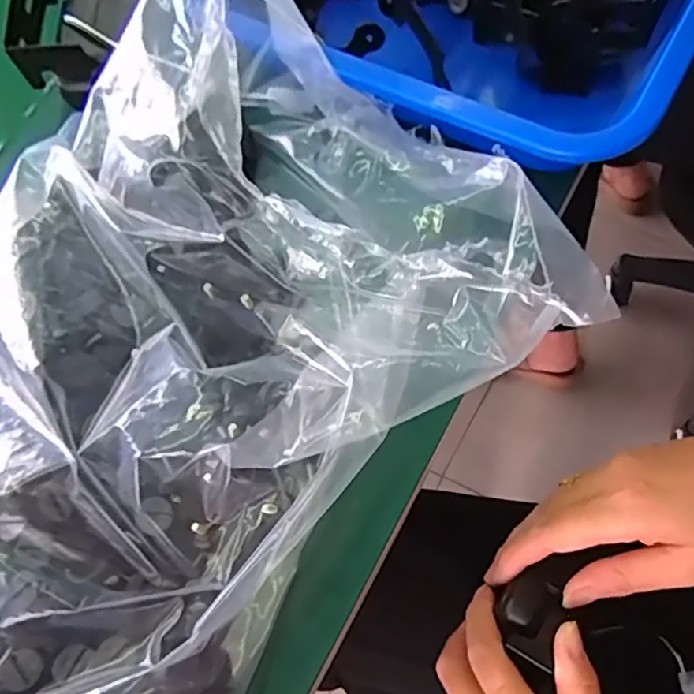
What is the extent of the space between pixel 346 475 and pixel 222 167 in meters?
0.14

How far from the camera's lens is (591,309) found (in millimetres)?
277

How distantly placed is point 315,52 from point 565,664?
12.37 inches

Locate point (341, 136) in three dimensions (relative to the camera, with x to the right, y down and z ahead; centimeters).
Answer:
(0.1, -10.0, 34.9)

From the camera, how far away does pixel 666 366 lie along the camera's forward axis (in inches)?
42.35

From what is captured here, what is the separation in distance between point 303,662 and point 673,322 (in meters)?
1.05

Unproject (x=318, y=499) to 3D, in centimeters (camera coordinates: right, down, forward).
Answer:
(-1.1, 6.7, 26.6)

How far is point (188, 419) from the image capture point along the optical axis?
0.25m

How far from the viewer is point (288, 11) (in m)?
0.33

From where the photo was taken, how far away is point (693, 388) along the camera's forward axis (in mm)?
1056

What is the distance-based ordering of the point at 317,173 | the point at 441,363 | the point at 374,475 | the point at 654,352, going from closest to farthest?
the point at 441,363 → the point at 374,475 → the point at 317,173 → the point at 654,352

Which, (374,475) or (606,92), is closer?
(374,475)

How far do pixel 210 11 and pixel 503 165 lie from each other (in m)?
0.14

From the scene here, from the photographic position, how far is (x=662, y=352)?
1086mm

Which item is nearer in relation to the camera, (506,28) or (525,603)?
(525,603)

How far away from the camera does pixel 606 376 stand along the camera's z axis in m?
1.08

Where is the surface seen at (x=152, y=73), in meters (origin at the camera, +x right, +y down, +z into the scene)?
(-0.079, -0.111, 0.312)

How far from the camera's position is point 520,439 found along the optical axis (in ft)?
3.44

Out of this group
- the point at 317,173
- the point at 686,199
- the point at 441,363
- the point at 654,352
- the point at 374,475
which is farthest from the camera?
the point at 654,352

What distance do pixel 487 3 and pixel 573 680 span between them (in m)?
0.35

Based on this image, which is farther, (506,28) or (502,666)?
(506,28)

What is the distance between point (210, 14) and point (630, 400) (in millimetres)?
961

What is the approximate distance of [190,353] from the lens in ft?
0.92
